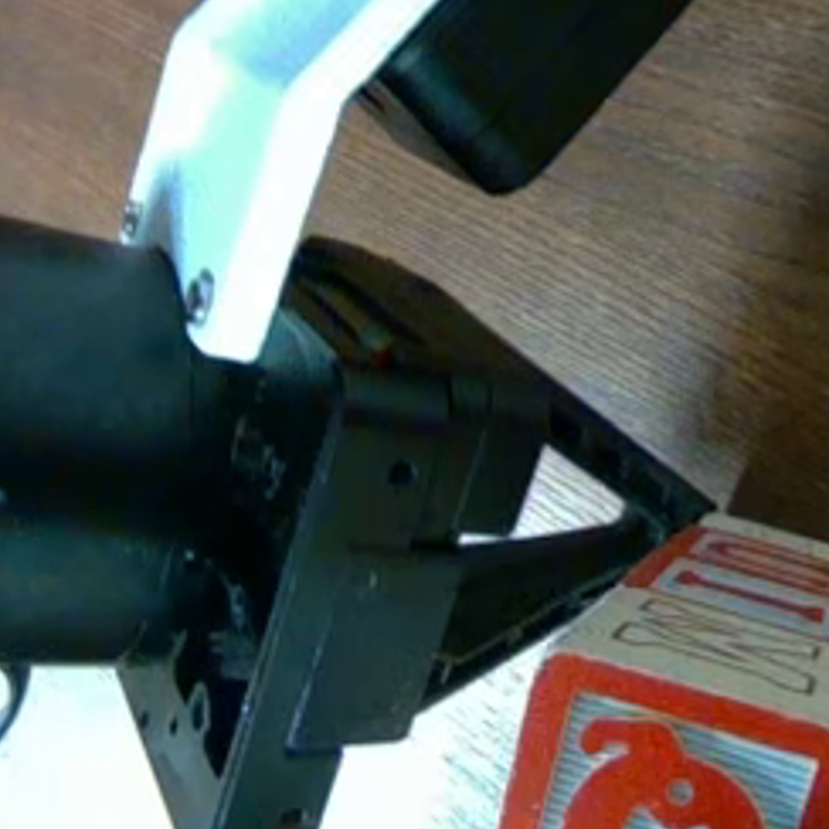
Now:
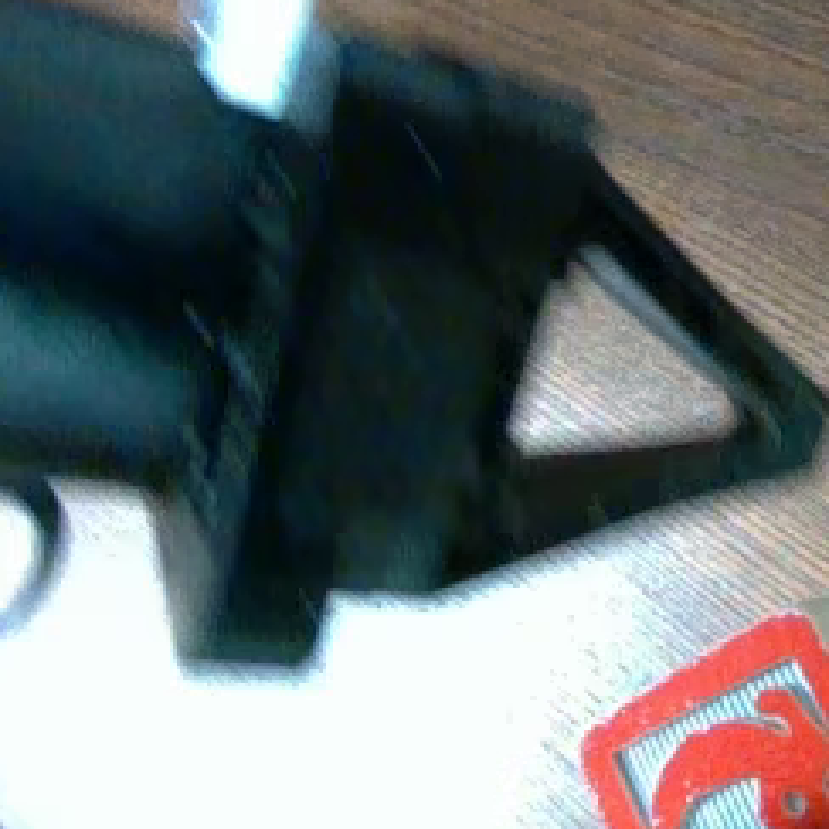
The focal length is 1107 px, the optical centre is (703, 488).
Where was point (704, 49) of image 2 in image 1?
hidden
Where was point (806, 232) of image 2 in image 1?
[667, 239]
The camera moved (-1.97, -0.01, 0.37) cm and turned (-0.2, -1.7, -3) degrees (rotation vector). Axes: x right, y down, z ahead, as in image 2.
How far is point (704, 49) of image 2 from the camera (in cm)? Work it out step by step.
In image 1: hidden, so can't triangulate
Estimated depth ≈ 24.7 cm
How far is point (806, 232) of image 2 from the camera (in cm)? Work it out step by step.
In image 1: (667, 239)
Lens distortion: small
With the camera's turn undone = (667, 239) rotated by (0.2, 1.7, 3) degrees = (713, 234)
Parallax in x = 713 − 806 = -93 px
Pixels from centre = 713 − 703 = 10 px
Depth = (focal length × move right − pixels from centre × move ahead) / parallax = (1107 × (-1.97) − 10 × 0.37) / (-93) = (-2180.79 − 3.7) / (-93) = -2184.49 / (-93) = 23.5 cm
